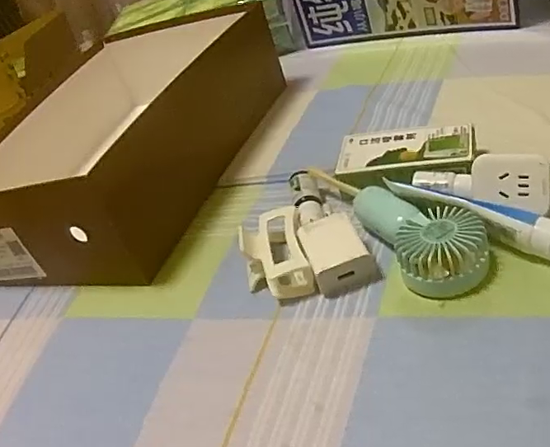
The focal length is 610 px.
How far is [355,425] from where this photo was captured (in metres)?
0.347

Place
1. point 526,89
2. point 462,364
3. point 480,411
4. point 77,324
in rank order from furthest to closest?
point 526,89 > point 77,324 > point 462,364 > point 480,411

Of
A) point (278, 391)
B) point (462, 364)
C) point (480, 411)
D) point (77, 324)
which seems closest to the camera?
point (480, 411)

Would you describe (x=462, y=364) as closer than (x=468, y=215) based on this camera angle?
Yes

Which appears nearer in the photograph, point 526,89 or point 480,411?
point 480,411

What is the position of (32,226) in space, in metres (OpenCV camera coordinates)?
(-0.218, -0.007, 0.526)

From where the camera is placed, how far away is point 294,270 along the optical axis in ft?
1.430

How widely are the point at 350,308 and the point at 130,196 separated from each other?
208 mm

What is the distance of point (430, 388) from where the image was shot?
348mm

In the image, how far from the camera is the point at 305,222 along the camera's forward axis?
0.495m

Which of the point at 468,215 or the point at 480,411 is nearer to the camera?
the point at 480,411

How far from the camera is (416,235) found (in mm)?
412

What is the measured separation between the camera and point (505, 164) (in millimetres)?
425

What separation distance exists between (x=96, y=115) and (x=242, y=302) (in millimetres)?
442

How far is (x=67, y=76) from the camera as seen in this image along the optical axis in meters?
0.745

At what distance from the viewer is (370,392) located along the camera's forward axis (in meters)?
0.362

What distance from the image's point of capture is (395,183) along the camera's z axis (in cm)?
45.8

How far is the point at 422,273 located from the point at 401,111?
10.55 inches

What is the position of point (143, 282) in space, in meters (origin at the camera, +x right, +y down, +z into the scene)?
(-0.113, 0.047, 0.525)

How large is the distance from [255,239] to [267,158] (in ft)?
0.545

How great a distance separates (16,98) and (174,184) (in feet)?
3.286

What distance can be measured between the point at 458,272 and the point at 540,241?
61 mm

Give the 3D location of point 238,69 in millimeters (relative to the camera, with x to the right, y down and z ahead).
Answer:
(-43, -165, 652)
